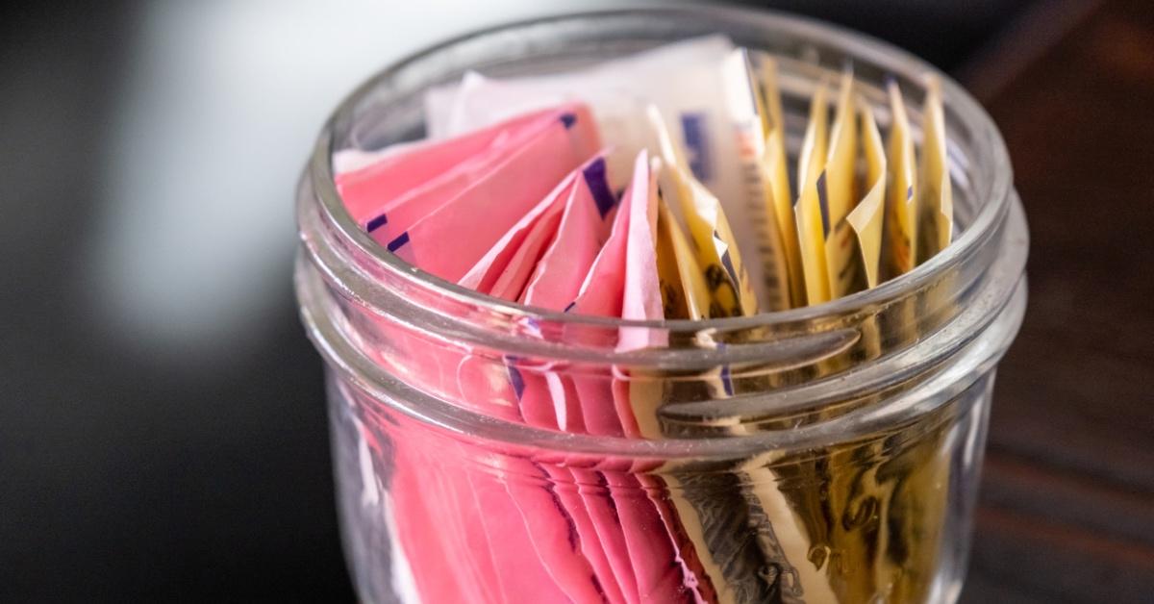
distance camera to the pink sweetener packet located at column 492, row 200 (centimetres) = 21.4
